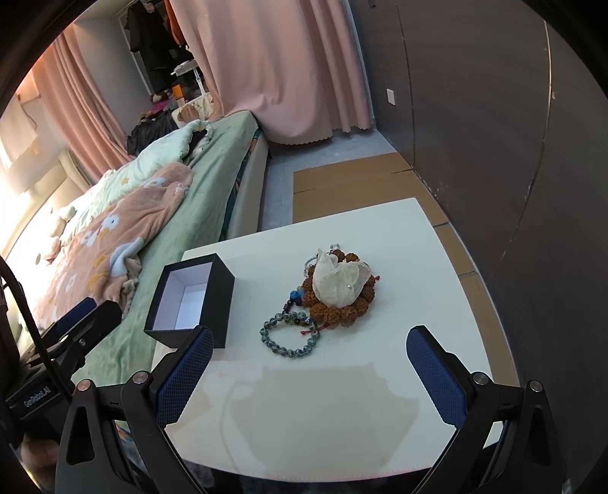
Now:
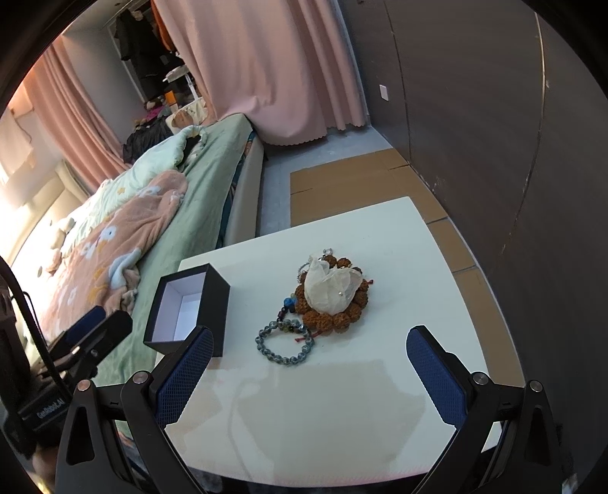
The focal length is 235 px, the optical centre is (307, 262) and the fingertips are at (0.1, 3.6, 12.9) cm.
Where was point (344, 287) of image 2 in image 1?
[353, 281]
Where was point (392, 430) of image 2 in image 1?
[390, 429]
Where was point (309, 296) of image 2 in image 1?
[318, 288]
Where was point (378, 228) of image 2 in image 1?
[384, 227]
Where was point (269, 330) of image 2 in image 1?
[274, 321]
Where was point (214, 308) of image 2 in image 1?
[218, 299]
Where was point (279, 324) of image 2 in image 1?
[284, 316]
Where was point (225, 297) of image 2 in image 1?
[230, 289]
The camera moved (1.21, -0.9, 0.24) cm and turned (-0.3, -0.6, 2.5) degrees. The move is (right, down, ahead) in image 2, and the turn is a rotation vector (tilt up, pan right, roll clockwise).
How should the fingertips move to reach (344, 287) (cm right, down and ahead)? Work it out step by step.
Match in image 1: (353, 281)
Lens distortion: small
With the camera's turn undone = (353, 281) rotated by (0.3, 0.6, -2.5) degrees = (356, 278)
Parallax in x = 356 − 344 = 12 px
Pixels from centre = 356 − 307 = 49 px
Depth = (focal length × move right − pixels from centre × move ahead) / parallax = (235 × 1.21 − 49 × 0.24) / 12 = (284.35 − 11.76) / 12 = 272.59 / 12 = 22.7 cm
Right of the camera ≈ 3.7 cm
Down from the camera ≈ 2.5 cm
From the fingertips = (right, down, depth) − fingertips = (3.7, 2.5, 22.7) − (0.1, 3.6, 12.9) = (3.6, -1.1, 9.8) cm
Would closing now pinch that exact spot? no
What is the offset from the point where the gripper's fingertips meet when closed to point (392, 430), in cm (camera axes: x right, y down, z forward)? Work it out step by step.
Match in image 1: (390, 429)
Lens distortion: too large to triangulate
Depth by eye ≈ 16.9 cm
Right of the camera ≈ 8.1 cm
Down from the camera ≈ 15.9 cm
From the fingertips = (right, down, depth) − fingertips = (8.1, 15.9, 16.9) − (0.1, 3.6, 12.9) = (8.0, 12.3, 4.0) cm
Would closing now pinch that exact spot? no
